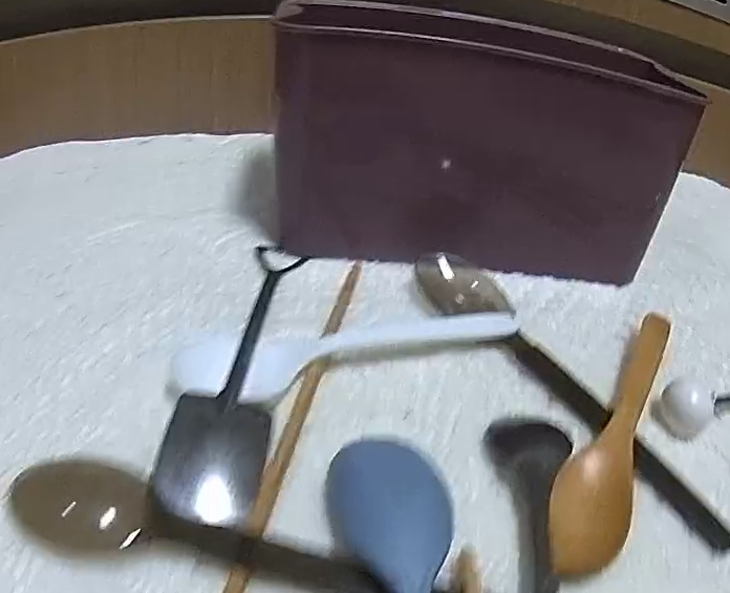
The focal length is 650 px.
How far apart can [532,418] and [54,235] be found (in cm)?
23.8

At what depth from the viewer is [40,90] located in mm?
367

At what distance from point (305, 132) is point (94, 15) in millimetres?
207

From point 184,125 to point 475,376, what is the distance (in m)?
0.272

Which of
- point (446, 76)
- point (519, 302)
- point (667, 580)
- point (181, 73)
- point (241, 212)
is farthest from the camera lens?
point (181, 73)

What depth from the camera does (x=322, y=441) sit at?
7.77 inches

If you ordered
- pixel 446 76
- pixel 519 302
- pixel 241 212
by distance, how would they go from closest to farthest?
pixel 446 76, pixel 519 302, pixel 241 212

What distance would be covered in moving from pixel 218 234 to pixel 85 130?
16.7 centimetres

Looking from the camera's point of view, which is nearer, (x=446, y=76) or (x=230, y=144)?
(x=446, y=76)

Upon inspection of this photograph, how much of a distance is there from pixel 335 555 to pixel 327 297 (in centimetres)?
12.4

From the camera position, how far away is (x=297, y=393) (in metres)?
0.215

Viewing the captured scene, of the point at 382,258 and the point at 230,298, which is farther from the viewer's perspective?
the point at 382,258

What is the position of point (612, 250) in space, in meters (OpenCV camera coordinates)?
(0.115, -0.026, 0.291)

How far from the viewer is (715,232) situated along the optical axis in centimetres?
38.5

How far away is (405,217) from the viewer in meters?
0.280

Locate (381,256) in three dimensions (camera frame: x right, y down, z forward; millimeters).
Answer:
(7, -18, 291)

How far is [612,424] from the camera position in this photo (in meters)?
0.204

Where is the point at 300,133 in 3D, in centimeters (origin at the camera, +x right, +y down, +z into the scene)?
(-2.6, -6.7, 25.8)

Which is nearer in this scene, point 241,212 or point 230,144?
point 241,212

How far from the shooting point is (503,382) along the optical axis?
231 millimetres

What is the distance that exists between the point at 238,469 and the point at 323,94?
14.8 centimetres

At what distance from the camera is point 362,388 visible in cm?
22.0

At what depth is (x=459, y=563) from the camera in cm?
16.0
